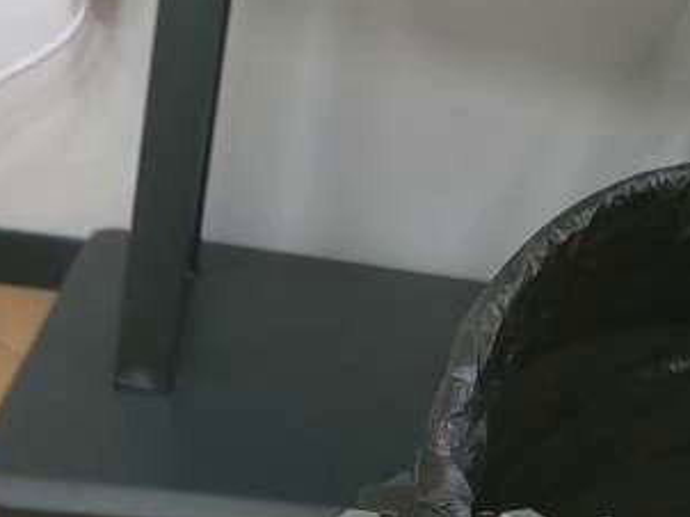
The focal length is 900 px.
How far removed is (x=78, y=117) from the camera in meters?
0.887

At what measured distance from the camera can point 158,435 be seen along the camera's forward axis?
58.9 centimetres

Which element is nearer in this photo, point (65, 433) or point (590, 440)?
point (590, 440)

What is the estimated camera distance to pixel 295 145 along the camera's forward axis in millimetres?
921

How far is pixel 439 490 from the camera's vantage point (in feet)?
0.575

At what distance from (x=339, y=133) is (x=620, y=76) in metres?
0.298

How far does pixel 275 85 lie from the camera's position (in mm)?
896

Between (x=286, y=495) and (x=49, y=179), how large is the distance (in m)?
0.489

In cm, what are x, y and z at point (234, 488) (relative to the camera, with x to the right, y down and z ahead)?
(-6.8, 14.3, 55.4)

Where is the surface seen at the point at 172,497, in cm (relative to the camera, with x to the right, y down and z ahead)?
(-10.3, 14.4, 53.8)

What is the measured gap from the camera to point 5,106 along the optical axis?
87.7 centimetres

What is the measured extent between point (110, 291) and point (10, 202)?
215 mm

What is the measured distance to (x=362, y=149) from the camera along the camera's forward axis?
93.0cm

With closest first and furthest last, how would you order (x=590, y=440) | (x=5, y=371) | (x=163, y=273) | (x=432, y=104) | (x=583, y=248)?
1. (x=583, y=248)
2. (x=590, y=440)
3. (x=163, y=273)
4. (x=5, y=371)
5. (x=432, y=104)

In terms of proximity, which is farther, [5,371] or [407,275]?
[407,275]

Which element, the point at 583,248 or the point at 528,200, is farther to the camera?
the point at 528,200

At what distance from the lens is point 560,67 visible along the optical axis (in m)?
0.917

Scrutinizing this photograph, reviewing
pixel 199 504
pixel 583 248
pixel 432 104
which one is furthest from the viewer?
pixel 432 104

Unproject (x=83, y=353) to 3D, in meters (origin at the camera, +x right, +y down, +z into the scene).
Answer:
(-0.191, 0.070, 0.664)

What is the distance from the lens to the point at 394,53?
89.5 cm

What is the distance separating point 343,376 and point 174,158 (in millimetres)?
220

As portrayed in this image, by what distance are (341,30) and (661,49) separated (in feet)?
1.087

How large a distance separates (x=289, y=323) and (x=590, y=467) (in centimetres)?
52.3
